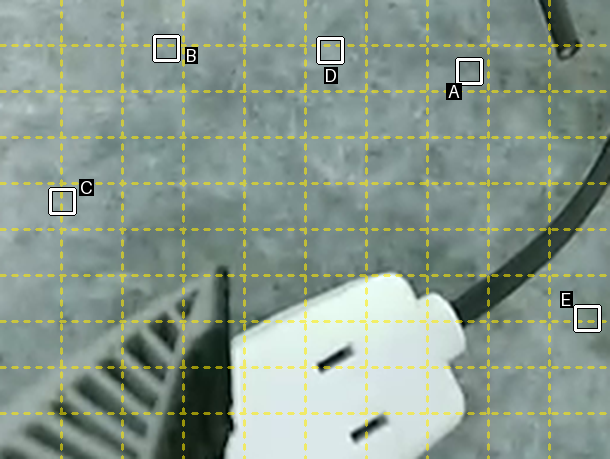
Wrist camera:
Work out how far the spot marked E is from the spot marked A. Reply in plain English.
The spot marked E and the spot marked A are 55 mm apart.

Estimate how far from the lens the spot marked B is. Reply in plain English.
The estimated depth of the spot marked B from the camera is 204 mm.

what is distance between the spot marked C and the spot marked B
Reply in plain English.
The 3D distance between the spot marked C and the spot marked B comes to 35 mm.

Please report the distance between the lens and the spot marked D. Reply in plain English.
The spot marked D lies at roughly 212 mm from the camera.

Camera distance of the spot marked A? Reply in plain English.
The distance between the lens and the spot marked A is 220 mm.

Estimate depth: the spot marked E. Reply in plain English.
Seen from the camera, the spot marked E lies at a depth of 217 mm.

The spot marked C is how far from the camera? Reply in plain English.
From the lens, the spot marked C is about 196 mm away.

